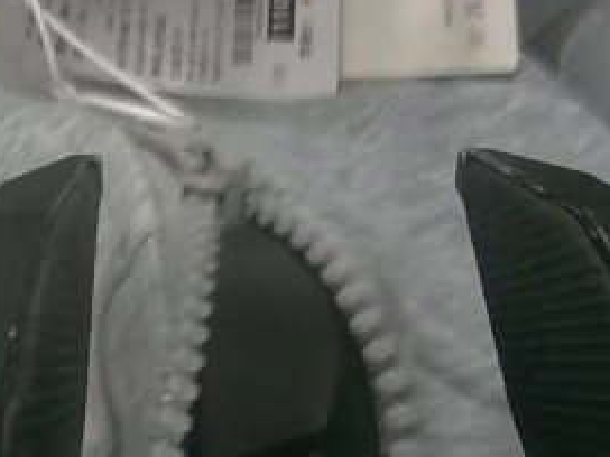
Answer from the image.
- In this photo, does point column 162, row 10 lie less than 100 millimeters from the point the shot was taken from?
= No.
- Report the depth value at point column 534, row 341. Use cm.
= 8.8
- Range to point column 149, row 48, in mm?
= 197
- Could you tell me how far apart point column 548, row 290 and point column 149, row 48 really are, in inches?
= 5.3
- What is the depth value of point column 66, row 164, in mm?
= 90
